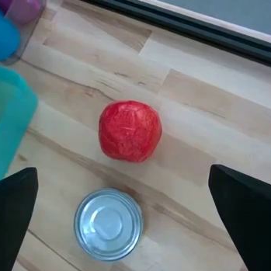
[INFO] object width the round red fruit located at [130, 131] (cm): 7.4
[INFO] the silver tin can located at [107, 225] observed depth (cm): 31.0
